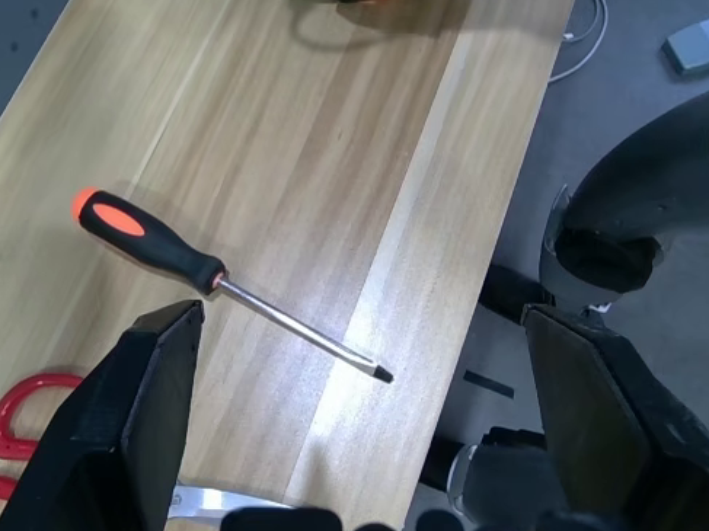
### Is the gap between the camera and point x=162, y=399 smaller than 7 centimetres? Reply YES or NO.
NO.

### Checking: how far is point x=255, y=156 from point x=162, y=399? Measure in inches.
approx 9 inches

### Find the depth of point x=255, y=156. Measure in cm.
Depth: 30 centimetres.

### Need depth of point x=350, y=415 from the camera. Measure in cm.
About 26 centimetres.

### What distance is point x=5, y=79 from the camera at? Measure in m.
Approximately 0.32 metres.

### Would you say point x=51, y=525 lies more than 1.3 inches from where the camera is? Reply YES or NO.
YES.

